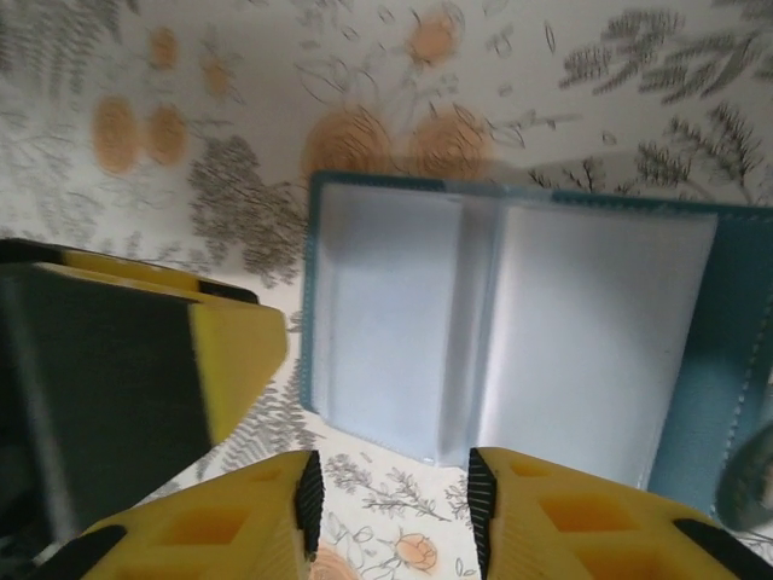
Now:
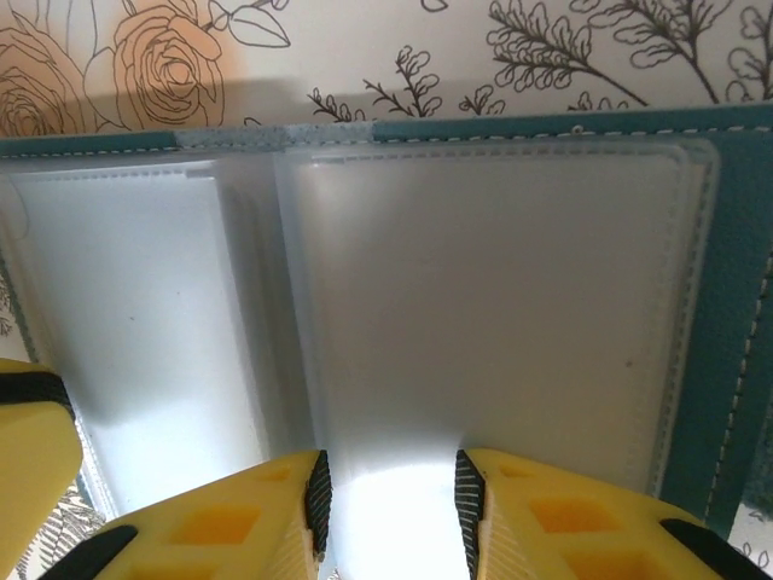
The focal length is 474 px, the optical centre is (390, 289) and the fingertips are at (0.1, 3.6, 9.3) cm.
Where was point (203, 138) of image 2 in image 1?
[458, 184]
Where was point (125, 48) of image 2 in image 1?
[422, 133]
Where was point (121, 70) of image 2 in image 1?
[416, 144]
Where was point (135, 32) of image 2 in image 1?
[432, 126]
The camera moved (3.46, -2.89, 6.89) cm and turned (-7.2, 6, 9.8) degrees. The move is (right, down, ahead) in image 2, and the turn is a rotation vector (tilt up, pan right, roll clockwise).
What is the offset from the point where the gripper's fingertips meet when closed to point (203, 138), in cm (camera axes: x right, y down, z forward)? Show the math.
Same point in image 1: (458, 184)
Lens distortion: small
Corrected for the turn = (458, 184) rotated by (7.2, -6, -9.8) degrees = (385, 114)
Disparity in x = 385 - 203 = 182 px
Pixels from centre = 385 - 390 = -5 px
Depth = (focal length × move right - pixels from centre × move ahead) / disparity = (474 × 3.46 - (-5) × 6.89) / 182 = (1640.04 - (-34.45)) / 182 = 1674.49 / 182 = 9.2 cm
Right of the camera = (x - centre x) × depth / focal length = (203 - 390) × 9.2 / 474 = -3.6 cm
Down from the camera = (y - centre y) × depth / focal length = (138 - 289) × 9.2 / 474 = -2.9 cm
Offset = (right, down, depth) - fingertips = (-3.6, -2.9, 9.2) - (0.1, 3.6, 9.3) = (-3.7, -6.5, -0.1) cm
Would closing now pinch that exact spot? no
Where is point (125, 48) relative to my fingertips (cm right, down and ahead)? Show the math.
Same point in image 1: (422, 133)
Lens distortion: small
Corrected for the turn = (422, 133) rotated by (7.2, -6, -9.8) degrees = (339, 65)
Disparity in x = 339 - 125 = 214 px
Pixels from centre = 339 - 390 = -51 px
Depth = (focal length × move right - pixels from centre × move ahead) / disparity = (474 × 3.46 - (-51) × 6.89) / 214 = (1640.04 - (-351.39)) / 214 = 1991.43 / 214 = 9.3 cm
Right of the camera = (x - centre x) × depth / focal length = (125 - 390) × 9.3 / 474 = -5.2 cm
Down from the camera = (y - centre y) × depth / focal length = (48 - 289) × 9.3 / 474 = -4.7 cm
Offset = (right, down, depth) - fingertips = (-5.2, -4.7, 9.3) - (0.1, 3.6, 9.3) = (-5.3, -8.3, 0.0) cm
Would closing now pinch that exact spot? no
